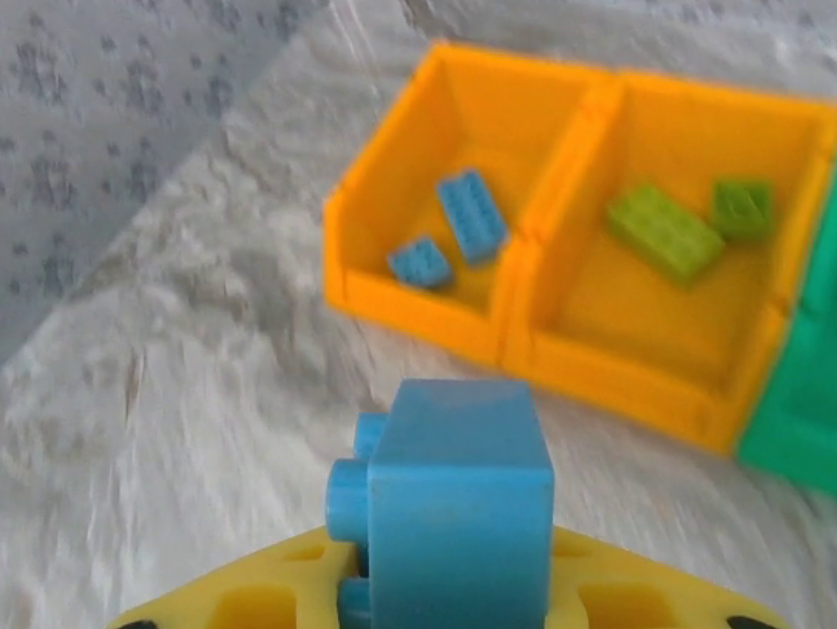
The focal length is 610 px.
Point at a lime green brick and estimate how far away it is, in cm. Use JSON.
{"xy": [672, 240], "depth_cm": 34.7}
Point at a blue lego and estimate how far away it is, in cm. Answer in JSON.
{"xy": [450, 499], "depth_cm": 6.3}
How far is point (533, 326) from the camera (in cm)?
32.2
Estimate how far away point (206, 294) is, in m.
0.44
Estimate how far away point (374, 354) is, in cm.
38.6
